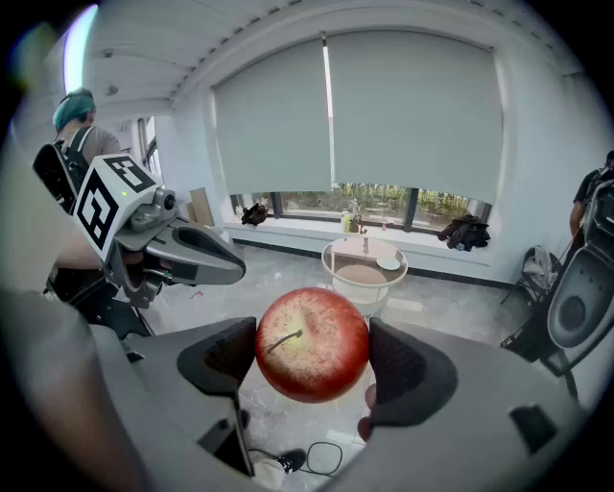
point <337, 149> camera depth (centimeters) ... 140.2
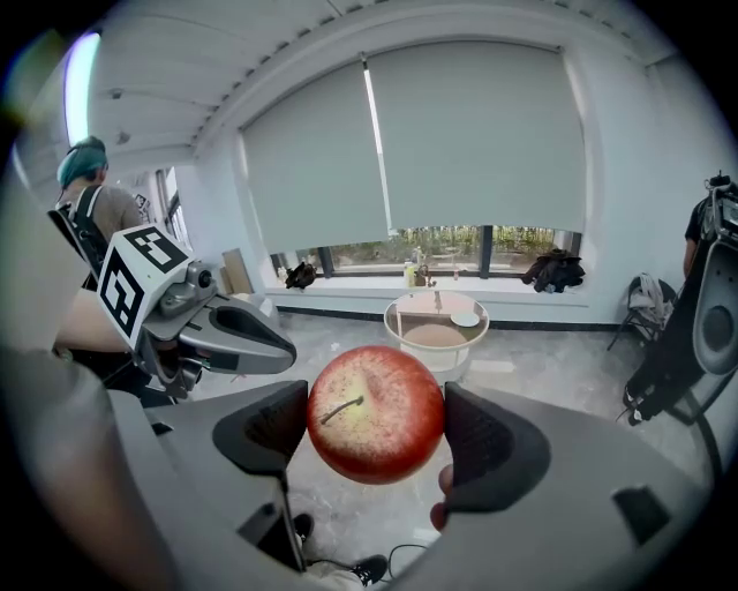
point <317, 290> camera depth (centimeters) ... 204.6
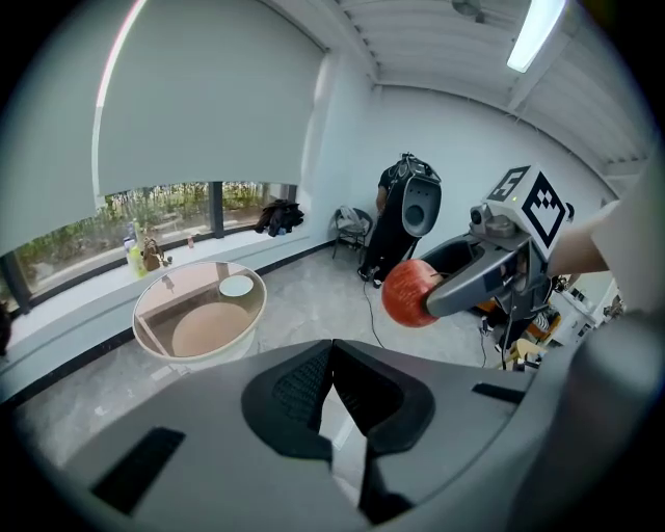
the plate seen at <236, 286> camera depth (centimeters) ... 71.1
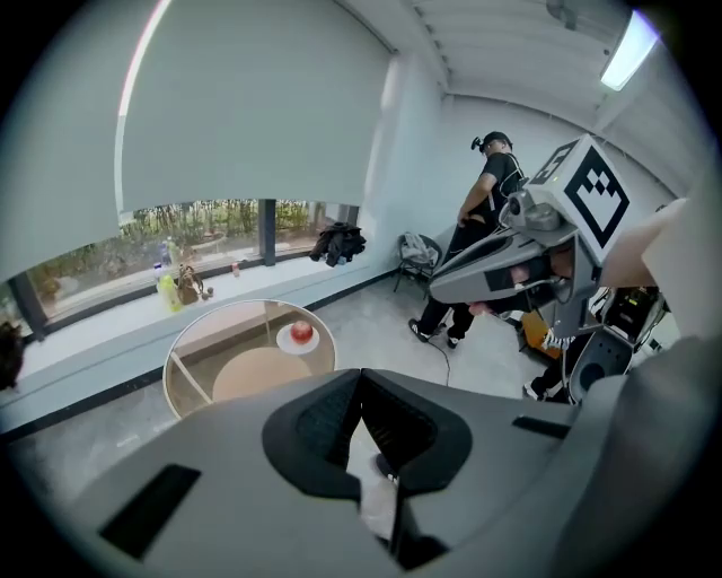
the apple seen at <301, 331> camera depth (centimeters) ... 60.9
